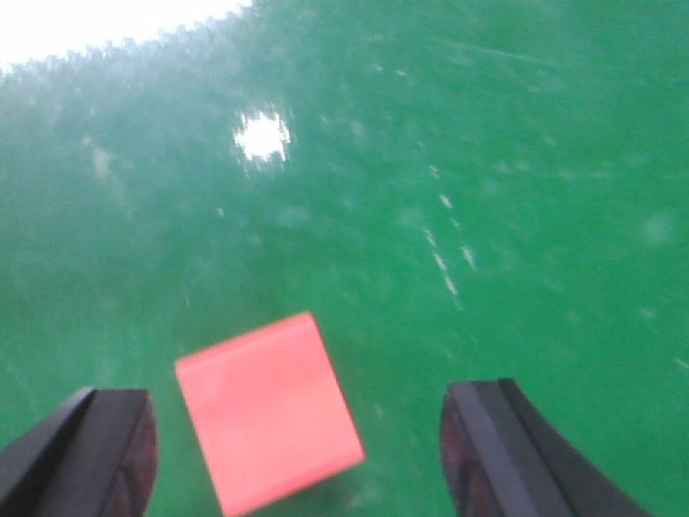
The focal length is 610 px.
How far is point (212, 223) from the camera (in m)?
0.187
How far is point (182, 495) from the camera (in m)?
0.173
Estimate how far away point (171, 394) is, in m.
0.177
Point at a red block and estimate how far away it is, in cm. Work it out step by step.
Location: (265, 403)
Opposite edges: (238, 336), (296, 490)
Apparent size = √((296 − 238)² + (490 − 336)²) = 165 px
Actual size ≈ 4.1 cm
Depth = focal length × actual size / apparent size = 610 × 4.1 / 165 = 15.2 cm
